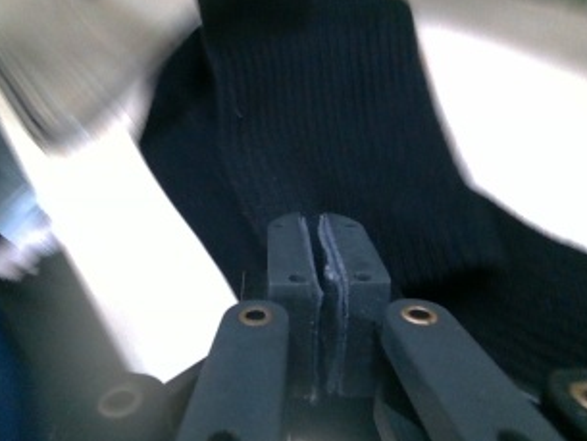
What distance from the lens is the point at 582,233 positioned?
116 mm

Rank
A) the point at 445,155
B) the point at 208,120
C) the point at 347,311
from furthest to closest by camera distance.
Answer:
1. the point at 208,120
2. the point at 445,155
3. the point at 347,311

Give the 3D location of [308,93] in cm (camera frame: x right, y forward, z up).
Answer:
(0.6, 15.6, 4.7)

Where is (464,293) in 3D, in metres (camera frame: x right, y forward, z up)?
(0.037, 0.092, -0.016)

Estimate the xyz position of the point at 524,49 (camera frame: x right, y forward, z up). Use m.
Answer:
(0.080, 0.148, 0.060)

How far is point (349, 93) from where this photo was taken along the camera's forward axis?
150 mm

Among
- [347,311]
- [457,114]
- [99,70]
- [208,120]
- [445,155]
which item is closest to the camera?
[347,311]

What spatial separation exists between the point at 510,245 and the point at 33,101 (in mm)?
263

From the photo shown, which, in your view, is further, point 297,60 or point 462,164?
point 297,60

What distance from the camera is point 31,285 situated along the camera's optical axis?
0.895 feet

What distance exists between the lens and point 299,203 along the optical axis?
0.419ft

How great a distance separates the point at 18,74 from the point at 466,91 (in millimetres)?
272

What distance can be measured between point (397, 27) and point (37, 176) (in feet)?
0.618

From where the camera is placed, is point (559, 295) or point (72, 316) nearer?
point (559, 295)

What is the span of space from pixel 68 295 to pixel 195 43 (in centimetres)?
18.2

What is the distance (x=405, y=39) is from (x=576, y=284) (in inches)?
4.34

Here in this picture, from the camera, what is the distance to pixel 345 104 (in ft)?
0.484

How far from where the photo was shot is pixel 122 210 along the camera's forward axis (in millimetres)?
181

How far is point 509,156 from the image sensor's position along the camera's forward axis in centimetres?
13.3

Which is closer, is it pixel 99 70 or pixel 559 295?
pixel 559 295

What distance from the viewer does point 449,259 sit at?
0.307 ft

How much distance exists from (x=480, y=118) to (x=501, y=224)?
0.059 m

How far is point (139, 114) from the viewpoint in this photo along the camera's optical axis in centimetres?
20.6
